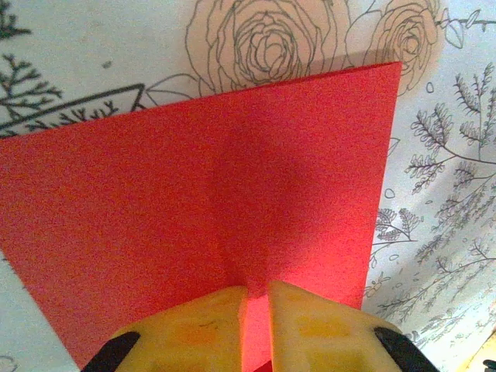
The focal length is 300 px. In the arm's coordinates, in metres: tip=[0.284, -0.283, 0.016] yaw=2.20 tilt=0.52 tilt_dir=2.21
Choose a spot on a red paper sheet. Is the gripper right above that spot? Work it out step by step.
Red paper sheet: pixel (136, 213)
Spot straight below the gripper: (255, 295)
Error right in the picture ~ -0.030 m
Error up in the picture ~ 0.039 m
Picture right, in the arm's axes = (cos(yaw), sin(yaw)) = (cos(2.20), sin(2.20)) = (-0.589, 0.808)
Picture up, in the arm's axes = (-sin(yaw), cos(yaw)) = (-0.808, -0.589)
Move = error right * picture right + error up * picture up = -0.030 * (-0.589, 0.808) + 0.039 * (-0.808, -0.589) = (-0.014, -0.047) m
New position = tip + move = (0.284, -0.283) + (-0.014, -0.047) = (0.270, -0.330) m
Distance to move = sqrt((-0.014)**2 + (-0.047)**2) = 0.049 m
Lined up (within 0.02 m)? 0.049 >= 0.02, so no
